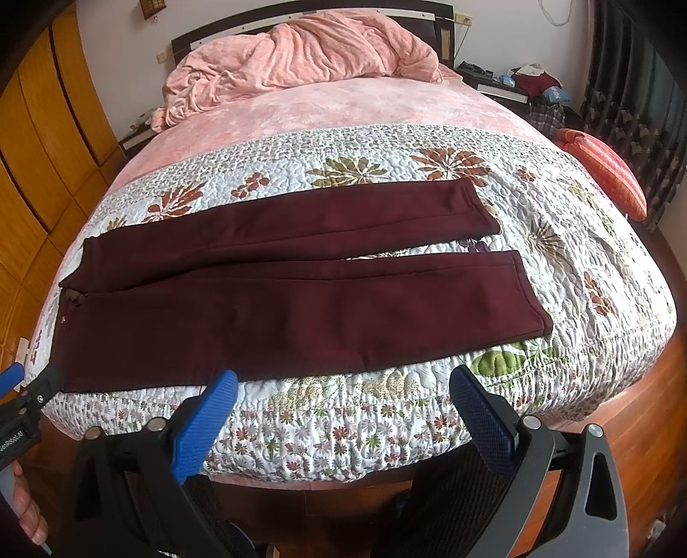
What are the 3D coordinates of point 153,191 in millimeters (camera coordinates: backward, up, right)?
(-518, 265, -491)

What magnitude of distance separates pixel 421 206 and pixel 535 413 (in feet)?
1.086

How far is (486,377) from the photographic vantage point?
0.236 m

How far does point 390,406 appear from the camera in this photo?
0.236m

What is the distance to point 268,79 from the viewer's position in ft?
2.890

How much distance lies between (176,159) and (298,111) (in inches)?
16.54

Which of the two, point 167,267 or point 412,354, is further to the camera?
point 167,267

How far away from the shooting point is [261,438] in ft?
0.730

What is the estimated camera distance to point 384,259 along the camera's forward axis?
0.334 m

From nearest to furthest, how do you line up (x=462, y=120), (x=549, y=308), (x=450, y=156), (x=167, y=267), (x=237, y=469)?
(x=237, y=469), (x=549, y=308), (x=167, y=267), (x=450, y=156), (x=462, y=120)

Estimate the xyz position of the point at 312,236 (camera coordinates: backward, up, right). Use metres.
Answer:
(-0.358, 0.079, -0.042)

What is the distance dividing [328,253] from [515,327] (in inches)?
9.94

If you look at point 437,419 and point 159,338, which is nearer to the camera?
point 437,419

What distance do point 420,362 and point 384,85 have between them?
117.8 centimetres

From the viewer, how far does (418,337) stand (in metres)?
0.270

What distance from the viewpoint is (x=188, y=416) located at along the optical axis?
7.3 centimetres

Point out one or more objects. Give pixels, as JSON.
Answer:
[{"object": "crumpled pink blanket", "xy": [301, 59]}, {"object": "orange-red striped cushion", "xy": [605, 172]}, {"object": "cluttered nightstand", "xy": [515, 86]}, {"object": "dark headboard", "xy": [442, 13]}]

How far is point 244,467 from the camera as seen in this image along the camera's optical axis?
213mm
